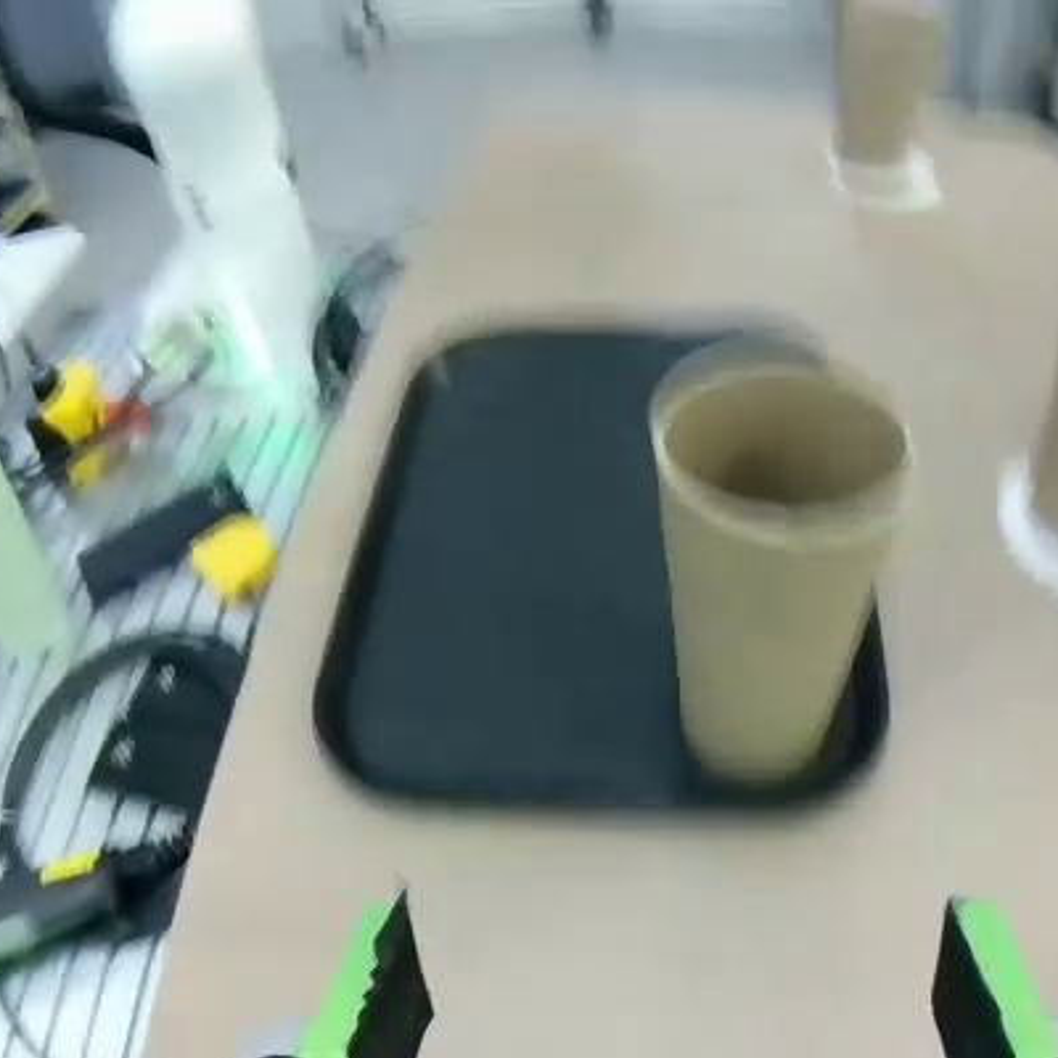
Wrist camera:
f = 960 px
### Does the cup come in wider than 10 cm?
no

### In the picture, would the black tray @ x=495, y=673 be moved right or left to get to the cup?
right

### To get to the black tray @ x=495, y=673, what vertical direction in the photo does the cup need to move in?
down

